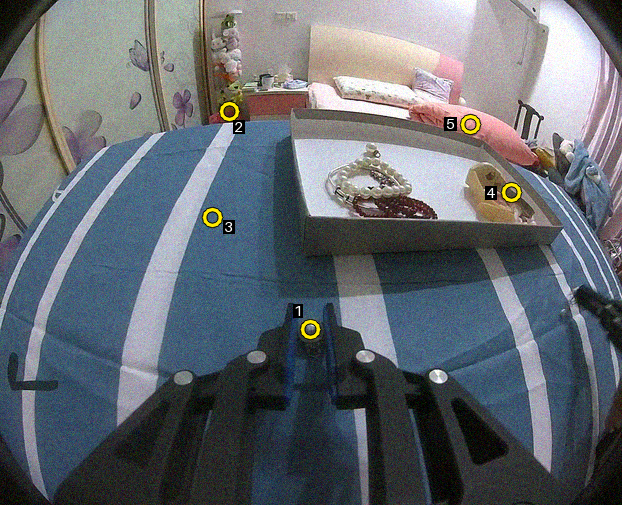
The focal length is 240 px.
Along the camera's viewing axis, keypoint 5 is 856 millimetres out.
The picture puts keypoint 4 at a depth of 178 millimetres.
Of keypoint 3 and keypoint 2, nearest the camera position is keypoint 3.
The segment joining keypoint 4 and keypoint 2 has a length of 1947 millimetres.
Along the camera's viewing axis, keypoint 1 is 111 millimetres out.
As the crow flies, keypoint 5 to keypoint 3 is 1261 millimetres.
